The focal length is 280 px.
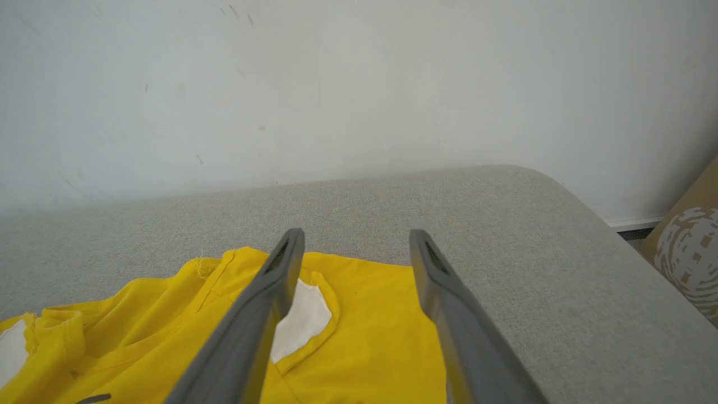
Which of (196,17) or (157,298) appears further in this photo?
(196,17)

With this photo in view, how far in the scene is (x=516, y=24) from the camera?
0.373 m

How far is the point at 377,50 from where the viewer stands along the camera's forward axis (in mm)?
381

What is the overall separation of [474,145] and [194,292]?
469 millimetres

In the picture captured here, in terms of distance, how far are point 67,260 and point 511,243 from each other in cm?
48.1

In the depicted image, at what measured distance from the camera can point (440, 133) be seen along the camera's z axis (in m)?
0.472

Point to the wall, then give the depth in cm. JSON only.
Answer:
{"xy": [336, 84], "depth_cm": 40.7}

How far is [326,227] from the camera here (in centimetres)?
31.0

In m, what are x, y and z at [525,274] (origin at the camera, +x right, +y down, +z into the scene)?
(0.154, 0.066, 0.250)

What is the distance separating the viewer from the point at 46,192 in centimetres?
50.2

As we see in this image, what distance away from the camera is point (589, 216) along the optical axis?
322mm

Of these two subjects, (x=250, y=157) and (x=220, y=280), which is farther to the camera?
(x=250, y=157)

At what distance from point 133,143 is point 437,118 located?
0.505 m

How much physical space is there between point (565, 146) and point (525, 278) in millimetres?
395

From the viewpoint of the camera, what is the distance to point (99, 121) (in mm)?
421

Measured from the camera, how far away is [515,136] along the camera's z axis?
0.487 meters

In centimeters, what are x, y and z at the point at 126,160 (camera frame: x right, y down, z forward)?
(-40.0, -7.2, 47.0)

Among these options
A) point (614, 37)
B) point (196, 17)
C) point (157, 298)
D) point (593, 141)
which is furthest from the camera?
point (593, 141)
